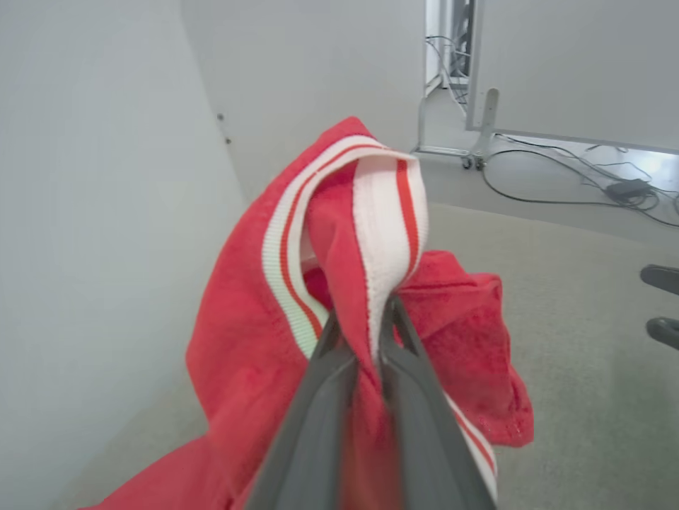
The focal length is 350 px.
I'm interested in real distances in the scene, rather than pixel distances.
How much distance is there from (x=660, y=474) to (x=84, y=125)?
52.3 centimetres

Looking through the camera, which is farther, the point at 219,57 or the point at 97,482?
the point at 219,57

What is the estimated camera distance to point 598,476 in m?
0.211

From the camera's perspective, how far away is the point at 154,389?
1.452 ft

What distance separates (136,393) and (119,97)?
321mm

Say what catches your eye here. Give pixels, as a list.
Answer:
- garment [255, 339]

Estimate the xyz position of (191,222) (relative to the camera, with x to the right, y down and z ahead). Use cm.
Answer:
(-17.4, -3.9, 42.7)

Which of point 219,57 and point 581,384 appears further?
point 219,57

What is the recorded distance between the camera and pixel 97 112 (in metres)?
0.323

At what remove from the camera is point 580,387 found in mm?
253

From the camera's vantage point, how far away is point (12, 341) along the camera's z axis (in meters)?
0.313

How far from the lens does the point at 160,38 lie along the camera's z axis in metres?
0.349

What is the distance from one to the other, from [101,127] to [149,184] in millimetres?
68

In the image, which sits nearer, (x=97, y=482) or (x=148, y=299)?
(x=97, y=482)

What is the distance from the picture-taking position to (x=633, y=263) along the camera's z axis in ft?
1.131

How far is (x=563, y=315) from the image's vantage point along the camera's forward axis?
305mm

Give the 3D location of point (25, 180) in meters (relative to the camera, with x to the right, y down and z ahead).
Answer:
(-0.254, -0.060, 0.294)

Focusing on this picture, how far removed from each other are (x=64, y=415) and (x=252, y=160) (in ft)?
1.141
